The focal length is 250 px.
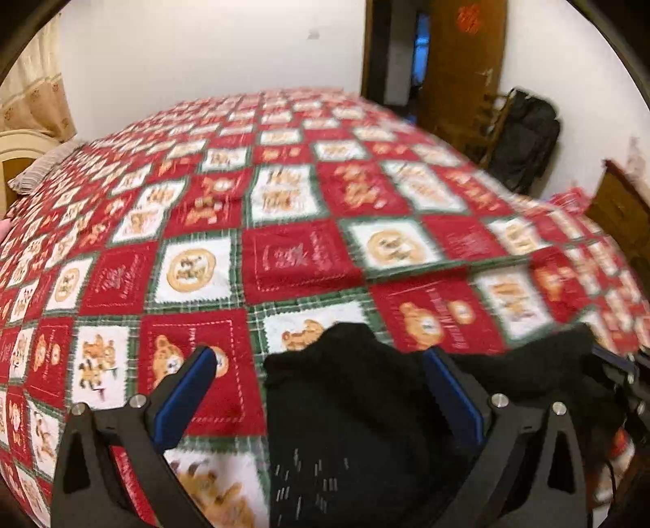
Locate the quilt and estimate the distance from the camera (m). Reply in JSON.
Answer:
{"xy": [293, 252], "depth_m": 0.225}

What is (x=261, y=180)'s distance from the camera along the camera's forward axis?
12.36 inches

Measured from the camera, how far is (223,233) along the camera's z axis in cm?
24.3

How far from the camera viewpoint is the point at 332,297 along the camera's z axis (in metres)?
0.193

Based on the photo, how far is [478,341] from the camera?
0.164m

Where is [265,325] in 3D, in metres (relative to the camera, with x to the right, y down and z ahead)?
(-0.038, 0.035, 0.178)

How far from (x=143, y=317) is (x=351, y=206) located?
0.240 meters

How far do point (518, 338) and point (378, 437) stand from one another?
163 mm

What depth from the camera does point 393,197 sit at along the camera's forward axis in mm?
286

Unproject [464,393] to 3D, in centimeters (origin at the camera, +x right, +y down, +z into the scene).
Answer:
(5.1, 4.1, 7.0)

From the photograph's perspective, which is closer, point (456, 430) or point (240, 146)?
point (456, 430)

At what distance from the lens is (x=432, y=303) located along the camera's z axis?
18.8 cm

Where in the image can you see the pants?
(358, 410)

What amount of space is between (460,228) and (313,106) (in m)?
0.600

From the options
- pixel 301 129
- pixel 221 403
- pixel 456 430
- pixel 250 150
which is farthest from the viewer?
pixel 301 129

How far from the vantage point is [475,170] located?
386 millimetres

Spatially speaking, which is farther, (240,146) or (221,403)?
(240,146)

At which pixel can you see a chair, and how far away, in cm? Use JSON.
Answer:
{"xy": [484, 122], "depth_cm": 136.0}

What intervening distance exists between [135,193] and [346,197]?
0.336 meters

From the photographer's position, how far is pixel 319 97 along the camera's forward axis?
27.08 inches
